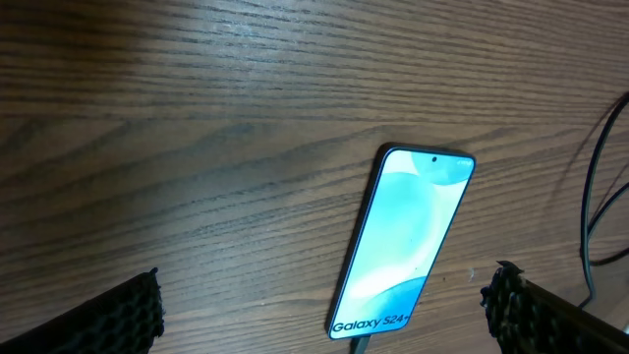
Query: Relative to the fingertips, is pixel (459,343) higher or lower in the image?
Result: Lower
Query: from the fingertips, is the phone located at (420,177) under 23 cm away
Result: Yes
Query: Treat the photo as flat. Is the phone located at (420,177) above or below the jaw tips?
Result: Above
